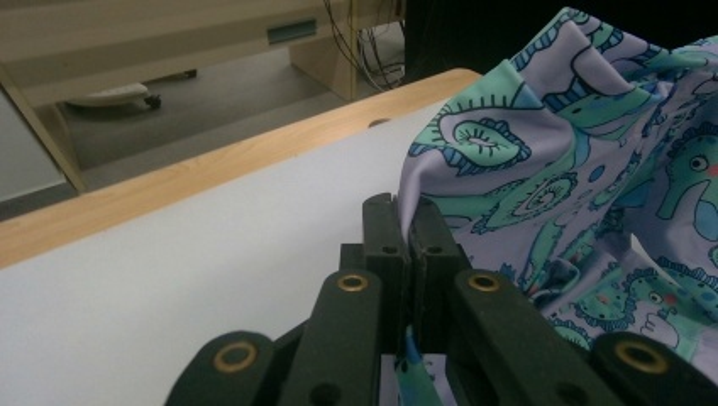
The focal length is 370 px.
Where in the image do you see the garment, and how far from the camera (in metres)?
(574,159), 0.155 metres

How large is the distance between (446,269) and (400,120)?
426 millimetres

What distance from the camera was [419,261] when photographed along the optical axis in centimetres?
8.1

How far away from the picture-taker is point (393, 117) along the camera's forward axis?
52.8 cm

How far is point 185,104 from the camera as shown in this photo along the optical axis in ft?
5.69

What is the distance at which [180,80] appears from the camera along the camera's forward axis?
1920mm

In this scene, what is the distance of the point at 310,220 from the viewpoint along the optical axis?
0.35m

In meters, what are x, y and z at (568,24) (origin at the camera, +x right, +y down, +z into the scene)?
(0.069, -0.059, 0.121)

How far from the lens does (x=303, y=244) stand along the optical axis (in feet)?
1.08

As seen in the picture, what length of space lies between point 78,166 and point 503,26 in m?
1.60

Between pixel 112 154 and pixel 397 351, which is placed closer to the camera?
pixel 397 351

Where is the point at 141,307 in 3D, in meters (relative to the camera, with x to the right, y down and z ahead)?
(-0.168, 0.080, 0.280)

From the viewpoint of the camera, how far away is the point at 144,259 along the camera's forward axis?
313 millimetres

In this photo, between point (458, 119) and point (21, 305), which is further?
point (21, 305)

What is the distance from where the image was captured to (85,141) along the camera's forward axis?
150.2 centimetres

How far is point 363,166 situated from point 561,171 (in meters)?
0.27

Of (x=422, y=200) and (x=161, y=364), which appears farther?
(x=161, y=364)

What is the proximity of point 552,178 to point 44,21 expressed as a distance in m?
1.35
